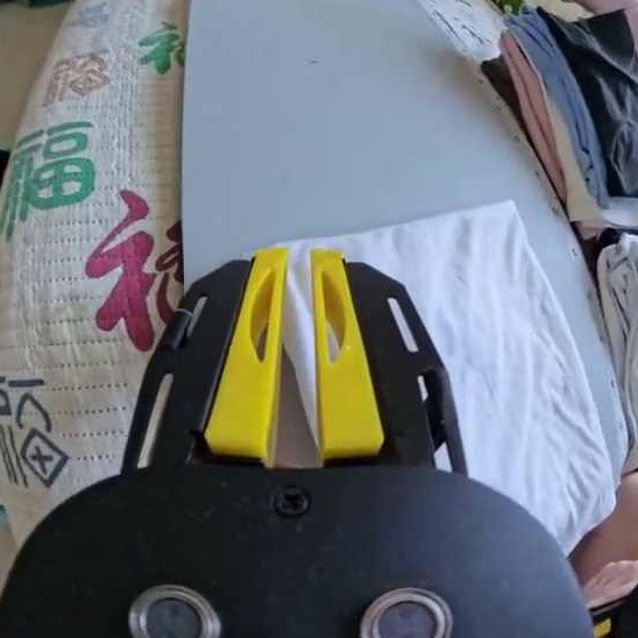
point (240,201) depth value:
9 inches
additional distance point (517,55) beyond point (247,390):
12 inches
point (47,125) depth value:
7 inches
